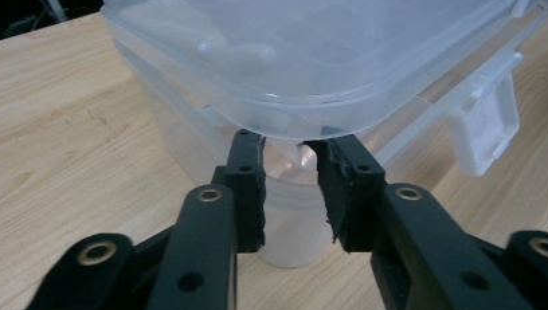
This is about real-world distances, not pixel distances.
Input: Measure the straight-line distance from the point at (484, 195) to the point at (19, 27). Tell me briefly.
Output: Approximately 84.1 inches.
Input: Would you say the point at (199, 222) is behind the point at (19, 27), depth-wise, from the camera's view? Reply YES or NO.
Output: NO
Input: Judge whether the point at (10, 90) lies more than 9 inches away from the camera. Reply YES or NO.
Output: YES
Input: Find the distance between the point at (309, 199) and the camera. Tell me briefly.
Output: Close to 4.7 inches.
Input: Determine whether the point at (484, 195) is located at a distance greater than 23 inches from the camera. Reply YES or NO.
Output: NO
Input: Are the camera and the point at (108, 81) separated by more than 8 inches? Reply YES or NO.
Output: YES
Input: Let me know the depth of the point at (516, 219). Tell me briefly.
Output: Maybe 8.9 inches.
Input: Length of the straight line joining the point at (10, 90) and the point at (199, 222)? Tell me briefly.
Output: About 13.9 inches, straight-line.
